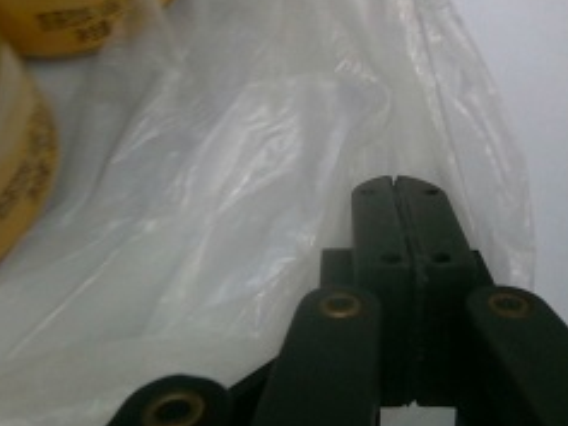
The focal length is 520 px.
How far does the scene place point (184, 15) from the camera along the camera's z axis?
0.121 metres

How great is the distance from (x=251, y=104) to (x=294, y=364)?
0.204 ft

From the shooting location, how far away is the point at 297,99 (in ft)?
0.359

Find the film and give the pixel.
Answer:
(232, 176)

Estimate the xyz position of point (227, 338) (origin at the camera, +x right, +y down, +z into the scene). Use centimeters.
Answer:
(-0.9, 2.1, 9.0)

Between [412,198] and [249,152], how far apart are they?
33 millimetres

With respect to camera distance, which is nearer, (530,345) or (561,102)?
(530,345)

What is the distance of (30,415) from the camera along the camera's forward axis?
0.280ft

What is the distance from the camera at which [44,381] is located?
8.7cm

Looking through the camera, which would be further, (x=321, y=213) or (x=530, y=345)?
(x=321, y=213)

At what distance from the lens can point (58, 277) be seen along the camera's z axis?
112 mm

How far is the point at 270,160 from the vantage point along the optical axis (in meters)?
0.102

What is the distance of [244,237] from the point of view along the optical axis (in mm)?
96

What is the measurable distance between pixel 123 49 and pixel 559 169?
0.362ft

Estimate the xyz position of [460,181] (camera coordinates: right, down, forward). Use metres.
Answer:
(0.035, -0.006, 0.100)

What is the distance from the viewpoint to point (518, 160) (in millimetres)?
115

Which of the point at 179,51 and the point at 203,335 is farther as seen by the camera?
the point at 179,51
